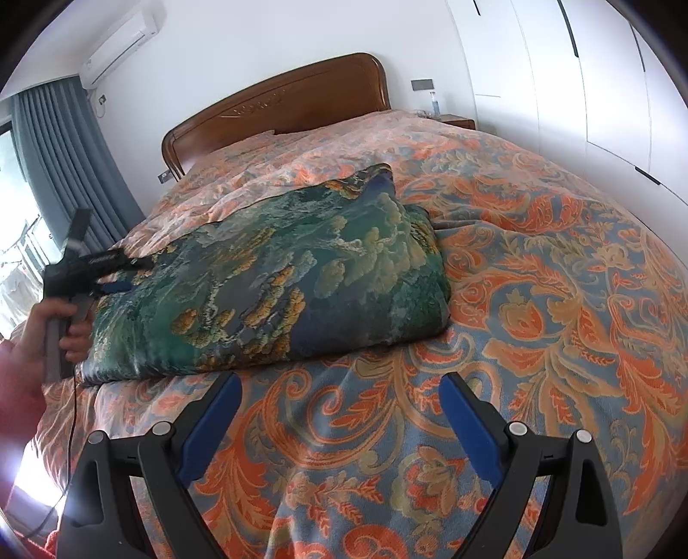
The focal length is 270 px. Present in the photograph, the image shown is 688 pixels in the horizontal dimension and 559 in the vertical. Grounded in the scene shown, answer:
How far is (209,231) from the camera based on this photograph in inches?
13.77

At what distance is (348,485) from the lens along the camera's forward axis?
12.2cm

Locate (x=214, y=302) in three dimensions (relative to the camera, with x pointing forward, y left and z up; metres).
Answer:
(0.204, 0.104, -0.006)

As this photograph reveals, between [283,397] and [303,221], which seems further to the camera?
[303,221]

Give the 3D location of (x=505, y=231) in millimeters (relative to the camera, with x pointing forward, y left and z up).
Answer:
(232, -172, 66)

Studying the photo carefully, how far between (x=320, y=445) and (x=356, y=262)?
12.8 centimetres

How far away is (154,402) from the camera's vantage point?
0.20m

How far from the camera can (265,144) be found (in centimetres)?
135.7

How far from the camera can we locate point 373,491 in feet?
0.38

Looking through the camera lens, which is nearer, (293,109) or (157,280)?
(157,280)

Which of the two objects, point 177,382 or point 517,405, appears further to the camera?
point 177,382

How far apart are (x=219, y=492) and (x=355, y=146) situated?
847 mm

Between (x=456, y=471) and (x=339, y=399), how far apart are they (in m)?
0.09

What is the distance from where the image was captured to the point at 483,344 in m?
0.16

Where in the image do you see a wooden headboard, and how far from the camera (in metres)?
[280,107], 1.436 metres

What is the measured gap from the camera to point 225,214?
1.896ft

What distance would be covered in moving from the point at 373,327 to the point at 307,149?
102.9 centimetres

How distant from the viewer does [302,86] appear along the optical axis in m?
1.36
